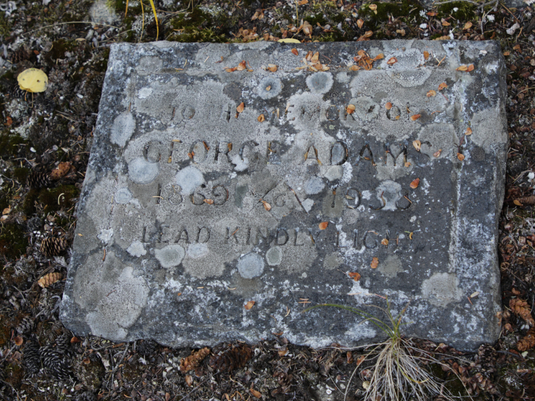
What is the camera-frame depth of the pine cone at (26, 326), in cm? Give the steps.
Edge pixels: (31, 318), (20, 334)
Actual size across the view ≈ 12.6 cm
Size in pixels = √((31 − 20)² + (334 − 318)²) = 19 px
Focal length ≈ 400 px
Distance = focal length × actual size / size in pixels = 400 × 12.6 / 19 = 265.3 cm
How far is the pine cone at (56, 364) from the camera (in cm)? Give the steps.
Edge pixels: (44, 346), (64, 379)
Actual size across the view ≈ 23.6 cm
Size in pixels = √((64 − 44)² + (379 − 346)²) = 39 px
Distance = focal length × actual size / size in pixels = 400 × 23.6 / 39 = 242.1 cm
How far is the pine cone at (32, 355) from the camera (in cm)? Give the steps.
Edge pixels: (32, 335), (34, 374)
Actual size across the view ≈ 23.7 cm
Size in pixels = √((34 − 32)² + (374 − 335)²) = 39 px
Distance = focal length × actual size / size in pixels = 400 × 23.7 / 39 = 243.1 cm
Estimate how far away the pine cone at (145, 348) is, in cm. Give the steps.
Edge pixels: (136, 345), (157, 345)
Actual size across the view ≈ 12.5 cm
Size in pixels = 157 − 136 = 21 px
Distance = focal length × actual size / size in pixels = 400 × 12.5 / 21 = 238.1 cm
